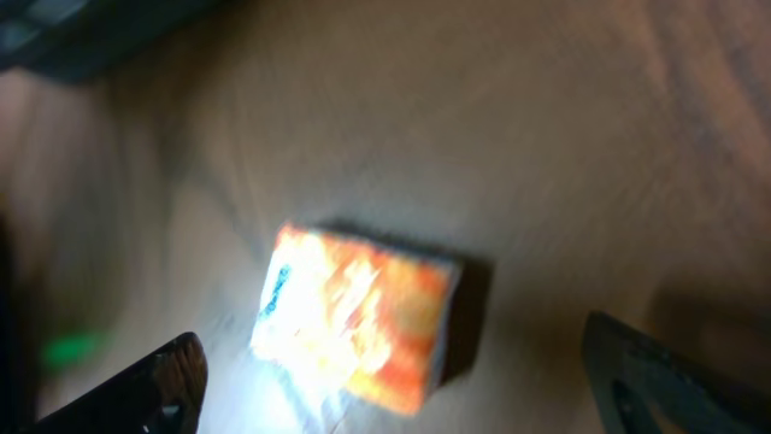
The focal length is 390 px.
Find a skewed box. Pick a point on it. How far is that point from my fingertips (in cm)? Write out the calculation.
Where the fingertips would meet: at (381, 359), depth ≈ 9.5 cm
Skewed box: at (360, 316), depth ≈ 14.1 cm
Ahead = object depth − fingertip depth = 14.1 − 9.5 = 4.6 cm
Right of the fingertips ≈ -0.7 cm
Down from the fingertips ≈ 0.2 cm
Distance = √(ahead² + right² + down²) = √(4.6² + (-0.7)² + 0.2²) = 4.7 cm
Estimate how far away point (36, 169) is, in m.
0.272
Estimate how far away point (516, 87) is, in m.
0.163
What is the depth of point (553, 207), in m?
0.152
